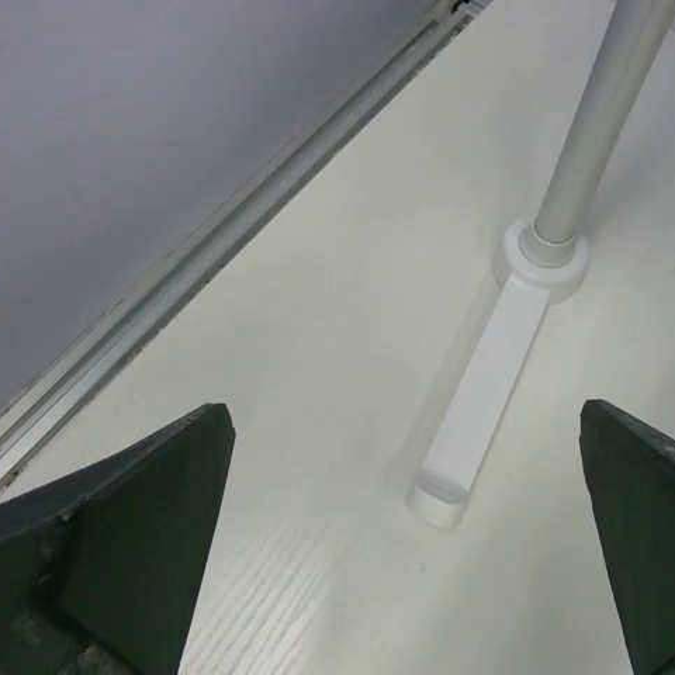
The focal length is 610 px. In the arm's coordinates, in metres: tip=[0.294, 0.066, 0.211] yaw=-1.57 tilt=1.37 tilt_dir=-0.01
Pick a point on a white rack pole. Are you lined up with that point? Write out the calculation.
White rack pole: at (563, 204)
Going straight down, the gripper lands at: (378, 548)
Offset right in the picture ~ 0.097 m
Offset up in the picture ~ 0.173 m
Picture right, in the arm's axes = (cos(yaw), sin(yaw)) = (cos(-1.57), sin(-1.57)) = (0.001, -1.000)
Picture up, in the arm's axes = (-sin(yaw), cos(yaw)) = (1.000, 0.001)
Move = offset right * picture right + offset up * picture up = 0.097 * (0.001, -1.000) + 0.173 * (1.000, 0.001) = (0.173, -0.097) m
Target = tip + move = (0.294, 0.066) + (0.173, -0.097) = (0.467, -0.031) m
Distance to move = sqrt(0.173**2 + (-0.097)**2) = 0.198 m
Lined up (within 0.02 m)? 0.198 >= 0.02, so no
